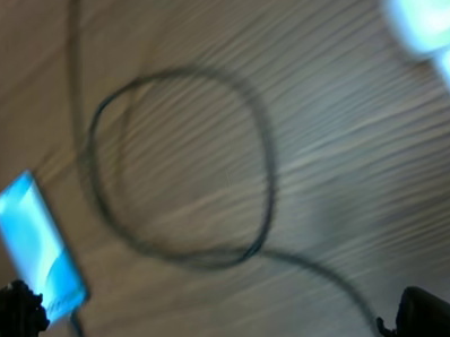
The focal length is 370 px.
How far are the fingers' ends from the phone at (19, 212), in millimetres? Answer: I'd put it at 391 mm.
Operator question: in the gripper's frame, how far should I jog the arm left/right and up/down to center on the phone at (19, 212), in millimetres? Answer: Shift 230 mm to the left and 143 mm down.
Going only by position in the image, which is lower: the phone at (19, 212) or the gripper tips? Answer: The gripper tips are lower in the image.
